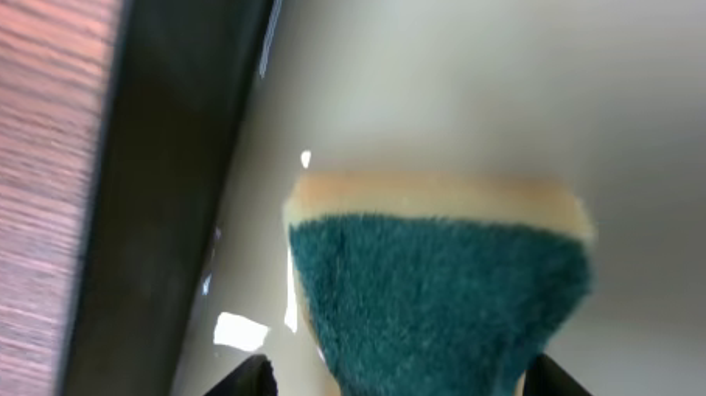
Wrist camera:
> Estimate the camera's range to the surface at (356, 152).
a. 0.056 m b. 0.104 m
b. 0.104 m
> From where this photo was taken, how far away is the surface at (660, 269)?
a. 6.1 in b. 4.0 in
b. 4.0 in
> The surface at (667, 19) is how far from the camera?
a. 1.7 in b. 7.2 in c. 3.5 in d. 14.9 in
c. 3.5 in
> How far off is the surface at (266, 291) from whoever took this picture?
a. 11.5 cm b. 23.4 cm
a. 11.5 cm
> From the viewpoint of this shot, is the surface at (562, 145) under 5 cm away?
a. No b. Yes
a. No
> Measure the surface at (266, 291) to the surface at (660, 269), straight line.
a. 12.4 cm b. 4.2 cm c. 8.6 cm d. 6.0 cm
c. 8.6 cm
